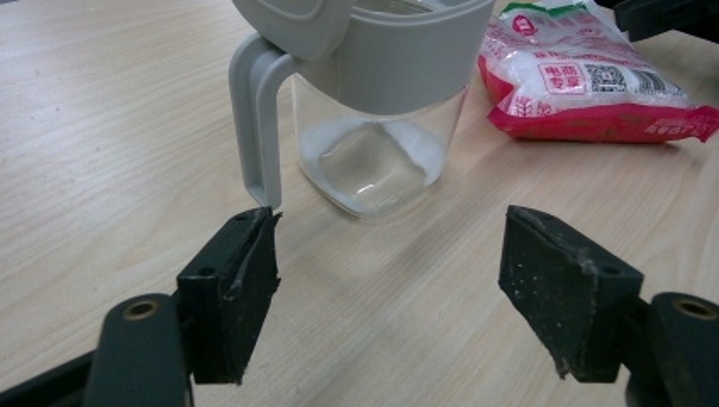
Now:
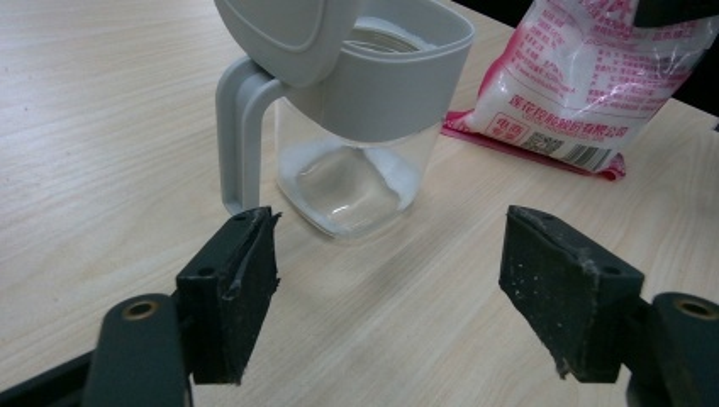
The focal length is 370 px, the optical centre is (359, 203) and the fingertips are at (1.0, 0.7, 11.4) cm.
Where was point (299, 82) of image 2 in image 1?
[310, 54]
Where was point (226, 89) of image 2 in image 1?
[238, 70]
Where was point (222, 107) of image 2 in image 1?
[237, 89]
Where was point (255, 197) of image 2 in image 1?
[276, 182]
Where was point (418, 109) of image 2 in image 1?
[437, 76]
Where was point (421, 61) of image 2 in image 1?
[437, 23]
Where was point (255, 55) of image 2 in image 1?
[264, 30]
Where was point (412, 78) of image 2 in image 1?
[429, 42]
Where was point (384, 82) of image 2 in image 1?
[398, 48]
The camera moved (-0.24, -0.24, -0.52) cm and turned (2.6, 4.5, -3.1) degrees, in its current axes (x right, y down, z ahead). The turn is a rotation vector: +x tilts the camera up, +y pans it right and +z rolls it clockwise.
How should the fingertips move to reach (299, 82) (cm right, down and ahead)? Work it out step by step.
Match in image 1: (310, 54)
Lens distortion: small
With the camera's turn undone = (310, 54) rotated by (-2.6, -4.5, 3.1) degrees = (289, 68)
Shift in y = 68 - 82 = -14 px
Pixels from centre = 68 - 203 = -135 px
Depth = (focal length · move down - pixels from centre · move ahead) / shift = (370 · (-0.24) - (-135) · (-0.52)) / (-14) = (-88.8 - 70.2) / (-14) = -159 / (-14) = 11.4 cm
Right of the camera = (x - centre x) · depth / focal length = (299 - 359) · 11.4 / 370 = -1.8 cm
Down from the camera = (y - centre y) · depth / focal length = (82 - 203) · 11.4 / 370 = -3.7 cm
Offset = (right, down, depth) - fingertips = (-1.8, -3.7, 11.4) - (1.0, 0.7, 11.4) = (-2.8, -4.4, 0.0) cm
Between the fingers? no
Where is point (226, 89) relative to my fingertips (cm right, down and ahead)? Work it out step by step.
Match in image 1: (238, 70)
Lens distortion: small
With the camera's turn undone = (238, 70) rotated by (-2.6, -4.5, 3.1) degrees = (214, 78)
Shift in x = 214 - 226 = -12 px
Pixels from centre = 214 - 359 = -145 px
Depth = (focal length · move right - pixels from centre · move ahead) / shift = (370 · (-0.24) - (-145) · (-0.52)) / (-12) = (-88.8 - 75.4) / (-12) = -164.2 / (-12) = 13.7 cm
Right of the camera = (x - centre x) · depth / focal length = (226 - 359) · 13.7 / 370 = -4.9 cm
Down from the camera = (y - centre y) · depth / focal length = (89 - 203) · 13.7 / 370 = -4.2 cm
Offset = (right, down, depth) - fingertips = (-4.9, -4.2, 13.7) - (1.0, 0.7, 11.4) = (-5.9, -4.9, 2.3) cm
Between the fingers? no
